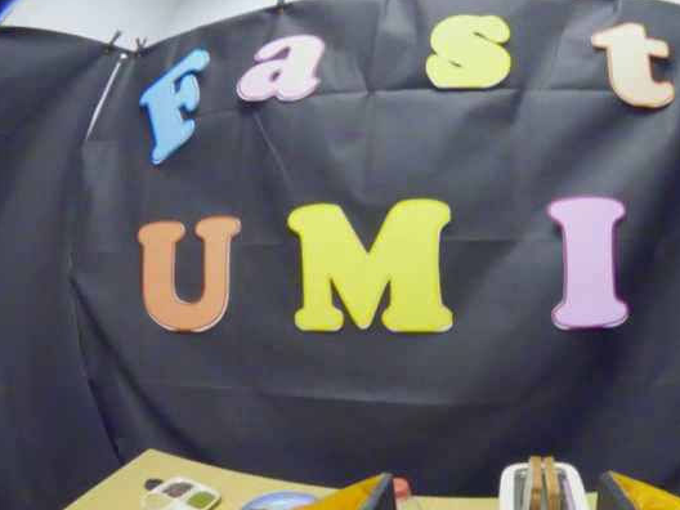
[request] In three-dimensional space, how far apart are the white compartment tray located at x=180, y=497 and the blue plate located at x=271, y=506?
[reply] Roughly 22.7 cm
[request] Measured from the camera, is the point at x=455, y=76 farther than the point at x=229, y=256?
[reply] No
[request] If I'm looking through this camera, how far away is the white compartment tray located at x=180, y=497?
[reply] Roughly 70.9 cm
